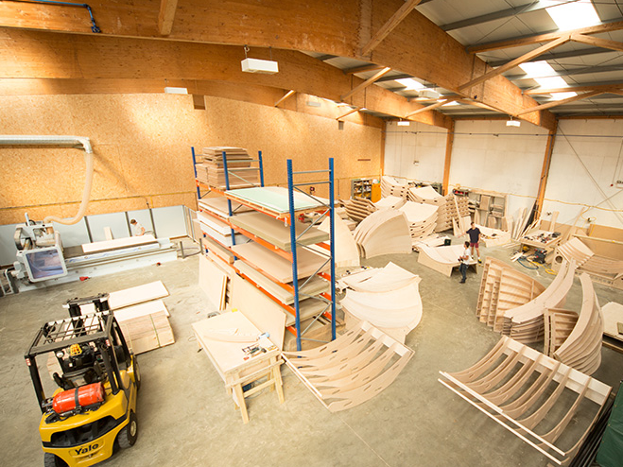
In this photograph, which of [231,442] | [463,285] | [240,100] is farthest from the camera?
[240,100]

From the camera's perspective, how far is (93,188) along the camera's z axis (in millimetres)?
11784

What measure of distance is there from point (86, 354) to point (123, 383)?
61 centimetres

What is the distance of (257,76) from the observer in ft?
32.9

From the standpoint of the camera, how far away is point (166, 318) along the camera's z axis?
23.0 feet

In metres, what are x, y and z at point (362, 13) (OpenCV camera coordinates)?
(1.01, -3.88, 5.64)

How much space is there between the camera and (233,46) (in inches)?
414

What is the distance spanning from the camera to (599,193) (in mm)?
10770

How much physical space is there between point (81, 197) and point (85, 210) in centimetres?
44

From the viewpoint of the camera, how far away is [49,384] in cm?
633

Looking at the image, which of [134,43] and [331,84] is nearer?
[134,43]

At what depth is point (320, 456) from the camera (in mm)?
4184

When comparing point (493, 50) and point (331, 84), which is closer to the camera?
point (493, 50)

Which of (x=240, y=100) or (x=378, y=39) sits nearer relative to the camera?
(x=378, y=39)

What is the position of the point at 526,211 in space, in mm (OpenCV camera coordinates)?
(10195, -1055, 13121)

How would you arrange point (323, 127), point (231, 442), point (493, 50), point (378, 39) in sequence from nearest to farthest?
point (231, 442) < point (378, 39) < point (493, 50) < point (323, 127)

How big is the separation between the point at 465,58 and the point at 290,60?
5719 millimetres

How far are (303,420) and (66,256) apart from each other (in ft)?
31.2

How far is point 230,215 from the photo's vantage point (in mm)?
7735

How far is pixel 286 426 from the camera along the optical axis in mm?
4722

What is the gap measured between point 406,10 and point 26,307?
1064 centimetres

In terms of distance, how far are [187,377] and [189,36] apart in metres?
5.50

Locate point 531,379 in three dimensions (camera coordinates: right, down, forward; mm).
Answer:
(4050, 2670, 4982)
